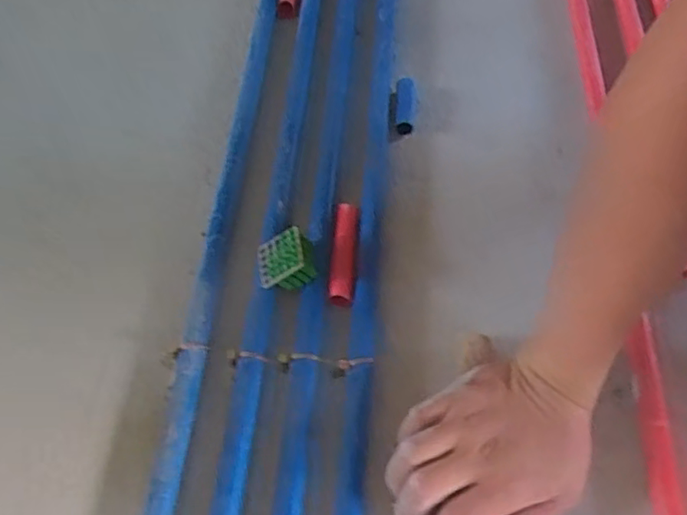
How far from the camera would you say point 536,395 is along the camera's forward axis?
0.420 meters

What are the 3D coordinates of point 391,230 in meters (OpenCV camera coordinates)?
(0.044, -0.025, 0.563)

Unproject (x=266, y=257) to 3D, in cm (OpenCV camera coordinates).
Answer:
(-6.4, 0.0, 50.2)

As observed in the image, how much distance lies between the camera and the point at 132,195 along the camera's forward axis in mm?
581

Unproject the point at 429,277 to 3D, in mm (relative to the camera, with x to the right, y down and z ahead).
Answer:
(78, 18, 551)

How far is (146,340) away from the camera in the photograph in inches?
19.14

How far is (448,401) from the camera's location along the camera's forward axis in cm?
42.9

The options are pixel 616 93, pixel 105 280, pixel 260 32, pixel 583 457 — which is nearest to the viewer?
pixel 616 93

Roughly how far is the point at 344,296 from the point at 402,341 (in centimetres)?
6.0

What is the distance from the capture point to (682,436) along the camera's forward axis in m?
0.468

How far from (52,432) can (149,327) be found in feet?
0.340

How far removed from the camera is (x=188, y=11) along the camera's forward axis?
0.895 metres

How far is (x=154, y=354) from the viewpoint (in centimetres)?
48.3

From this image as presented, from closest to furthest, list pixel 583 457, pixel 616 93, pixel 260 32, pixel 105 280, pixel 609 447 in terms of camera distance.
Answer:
pixel 616 93 → pixel 583 457 → pixel 609 447 → pixel 105 280 → pixel 260 32

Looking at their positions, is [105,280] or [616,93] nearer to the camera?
[616,93]

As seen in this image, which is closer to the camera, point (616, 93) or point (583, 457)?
point (616, 93)

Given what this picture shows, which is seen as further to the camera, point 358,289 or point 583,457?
point 358,289

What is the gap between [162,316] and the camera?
49.3 centimetres

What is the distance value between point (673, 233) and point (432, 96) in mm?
348

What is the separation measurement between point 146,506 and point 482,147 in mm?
443

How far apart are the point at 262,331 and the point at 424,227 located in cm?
19.1

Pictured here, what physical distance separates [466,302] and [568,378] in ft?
0.461

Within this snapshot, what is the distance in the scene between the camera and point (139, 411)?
1.499 feet
